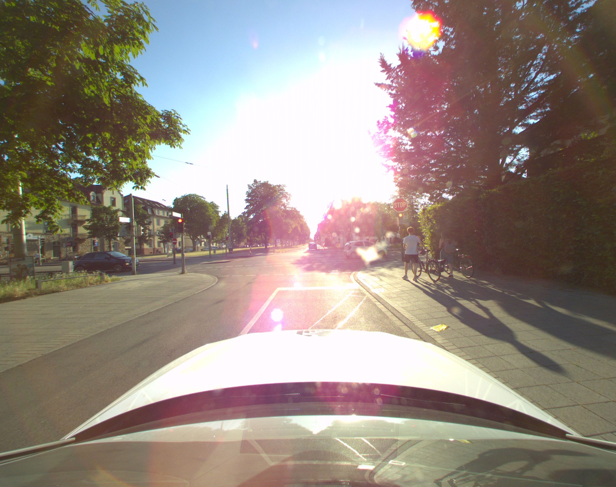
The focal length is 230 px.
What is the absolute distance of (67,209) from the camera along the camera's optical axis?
31.7 ft

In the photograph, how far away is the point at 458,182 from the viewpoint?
35.5 ft

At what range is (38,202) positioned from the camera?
854cm

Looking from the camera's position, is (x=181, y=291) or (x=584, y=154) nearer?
(x=584, y=154)

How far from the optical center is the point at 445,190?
14.0m

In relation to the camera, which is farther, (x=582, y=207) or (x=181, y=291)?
(x=181, y=291)

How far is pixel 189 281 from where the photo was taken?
376 inches

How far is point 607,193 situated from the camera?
14.5ft

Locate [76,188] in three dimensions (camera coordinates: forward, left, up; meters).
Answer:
(8.89, 9.11, 2.04)

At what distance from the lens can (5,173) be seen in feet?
26.8

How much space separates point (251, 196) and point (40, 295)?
3916 centimetres

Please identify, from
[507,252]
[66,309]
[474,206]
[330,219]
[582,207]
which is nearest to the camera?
[582,207]

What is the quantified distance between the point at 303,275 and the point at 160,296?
5678mm

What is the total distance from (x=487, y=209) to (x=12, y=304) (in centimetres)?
1400

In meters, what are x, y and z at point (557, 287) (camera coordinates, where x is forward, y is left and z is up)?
(5.62, -5.98, -1.09)

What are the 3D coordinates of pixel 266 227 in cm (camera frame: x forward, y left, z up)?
(4178, 832, 268)

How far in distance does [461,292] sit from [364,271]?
5598 mm

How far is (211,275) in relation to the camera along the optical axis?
11816mm

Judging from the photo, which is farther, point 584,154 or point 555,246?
point 555,246

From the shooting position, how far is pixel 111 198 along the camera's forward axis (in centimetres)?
5404

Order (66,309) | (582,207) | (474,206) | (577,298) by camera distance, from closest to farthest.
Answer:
(577,298), (582,207), (66,309), (474,206)

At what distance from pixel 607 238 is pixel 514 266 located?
8.53 feet

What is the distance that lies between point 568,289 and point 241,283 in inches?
377
